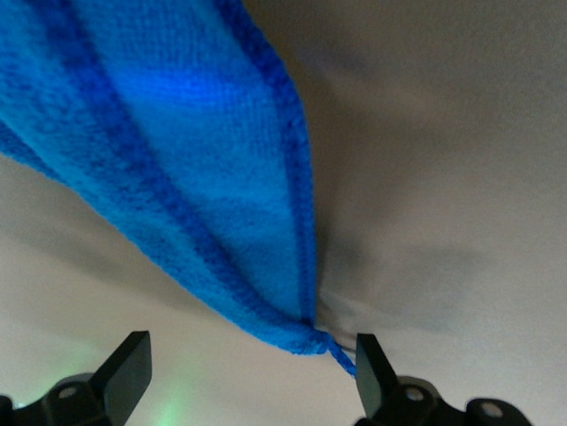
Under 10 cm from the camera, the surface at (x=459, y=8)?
yes

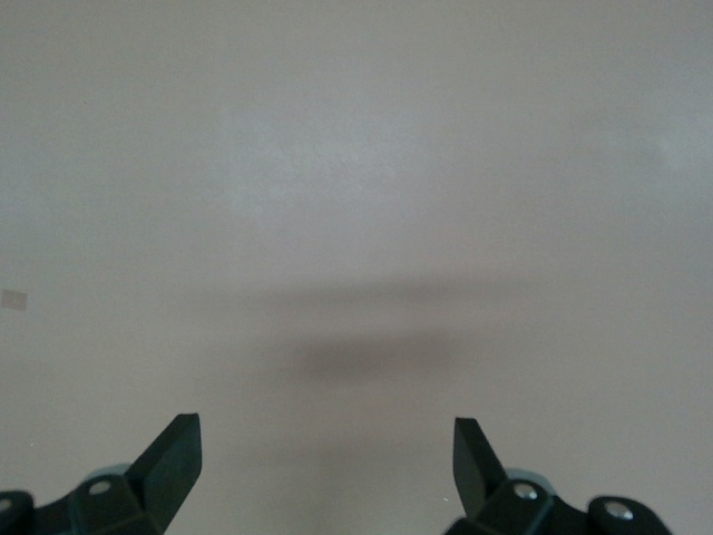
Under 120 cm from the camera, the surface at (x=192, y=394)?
yes

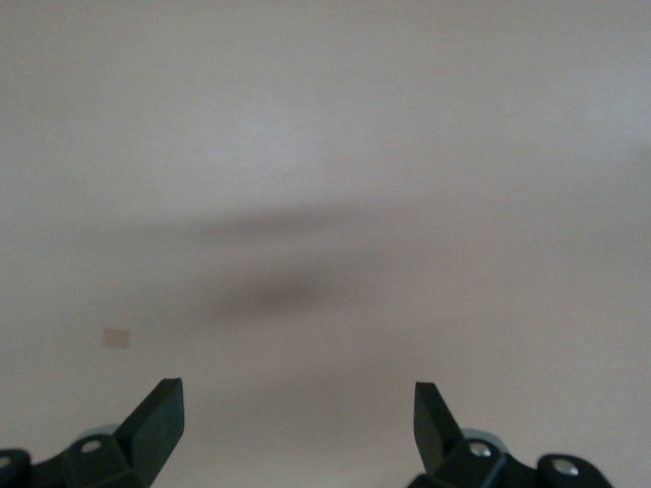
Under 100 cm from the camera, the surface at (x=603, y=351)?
yes

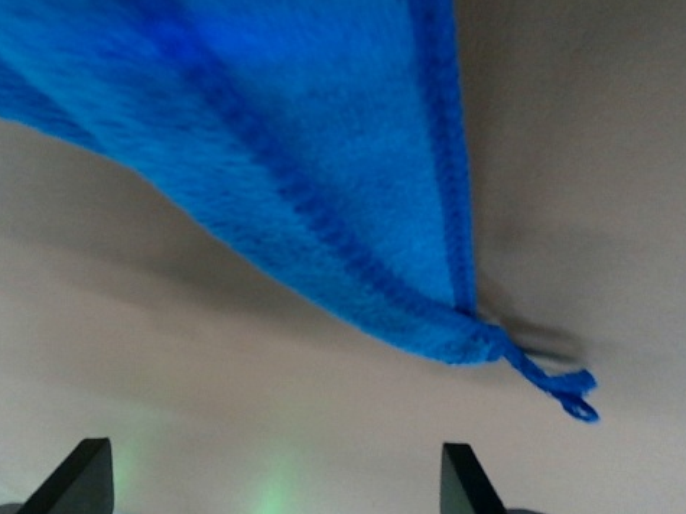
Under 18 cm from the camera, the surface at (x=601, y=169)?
yes

